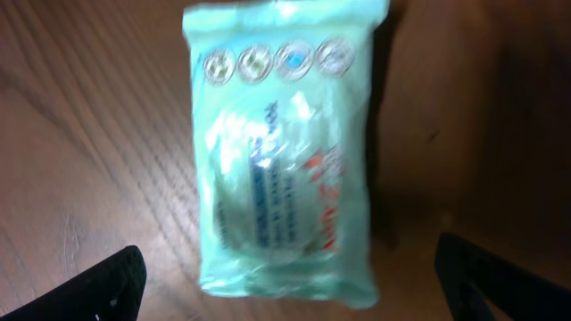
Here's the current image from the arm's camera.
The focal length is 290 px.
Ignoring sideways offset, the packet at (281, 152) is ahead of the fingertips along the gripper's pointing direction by 0.027 m.
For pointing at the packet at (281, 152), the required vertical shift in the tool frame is up.
